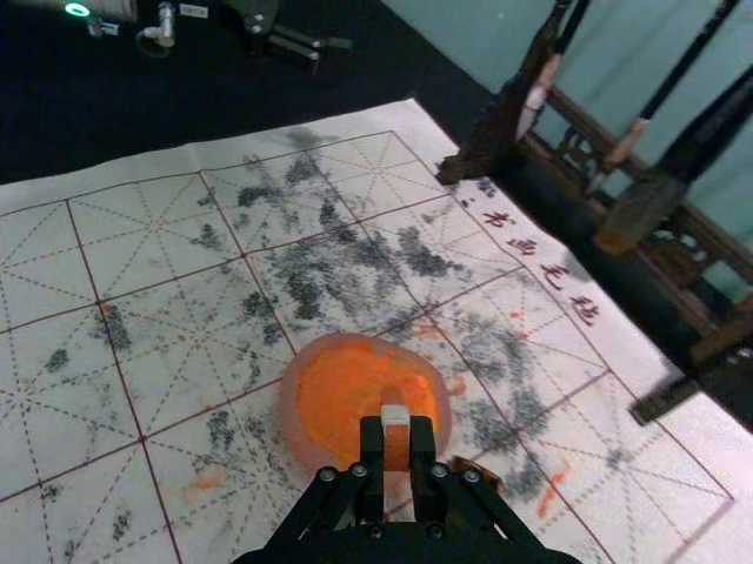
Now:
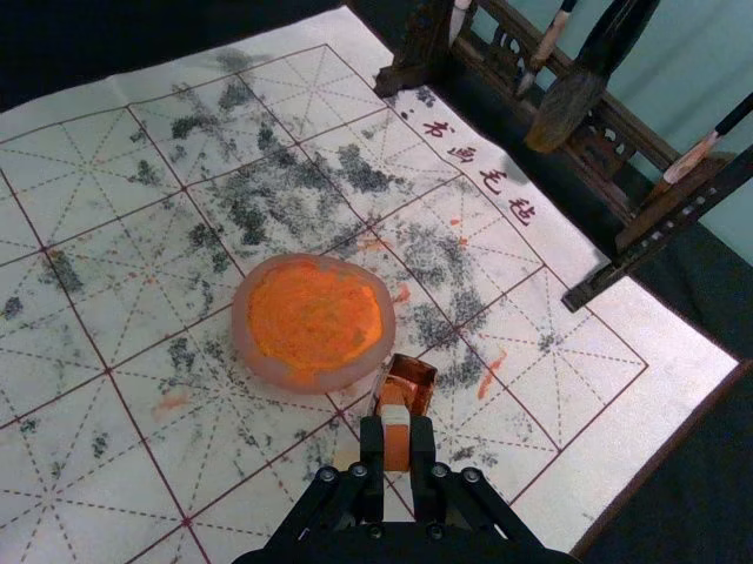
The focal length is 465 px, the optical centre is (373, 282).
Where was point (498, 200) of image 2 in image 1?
[560, 296]
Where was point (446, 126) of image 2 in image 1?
[506, 217]
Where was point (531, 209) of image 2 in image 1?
[594, 309]
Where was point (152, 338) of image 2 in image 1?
[192, 408]
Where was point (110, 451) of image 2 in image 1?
[130, 534]
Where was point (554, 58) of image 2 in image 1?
[630, 161]
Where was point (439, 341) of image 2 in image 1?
[496, 444]
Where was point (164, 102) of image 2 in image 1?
[233, 171]
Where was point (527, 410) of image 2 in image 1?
[595, 537]
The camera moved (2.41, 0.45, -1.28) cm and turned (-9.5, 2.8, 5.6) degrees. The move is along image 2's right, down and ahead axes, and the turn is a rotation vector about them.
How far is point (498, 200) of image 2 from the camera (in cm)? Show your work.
Match in image 1: (560, 296)
Lens distortion: small
With the camera's turn undone = (560, 296) rotated by (9.5, -2.8, -5.6) degrees = (533, 202)
Disparity in x = 533 − 498 = 35 px
Pixels from centre = 533 − 373 = 160 px
Depth = (focal length × move right − pixels from centre × move ahead) / disparity = (465 × 2.41 − 160 × (-1.28)) / 35 = (1120.65 − (-204.8)) / 35 = 1325.45 / 35 = 37.9 cm
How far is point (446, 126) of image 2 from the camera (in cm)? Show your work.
Match in image 1: (506, 217)
Lens distortion: small
With the camera's turn undone = (506, 217) rotated by (9.5, -2.8, -5.6) degrees = (476, 125)
Disparity in x = 476 − 446 = 30 px
Pixels from centre = 476 − 373 = 103 px
Depth = (focal length × move right − pixels from centre × move ahead) / disparity = (465 × 2.41 − 103 × (-1.28)) / 30 = (1120.65 − (-131.84)) / 30 = 1252.49 / 30 = 41.7 cm
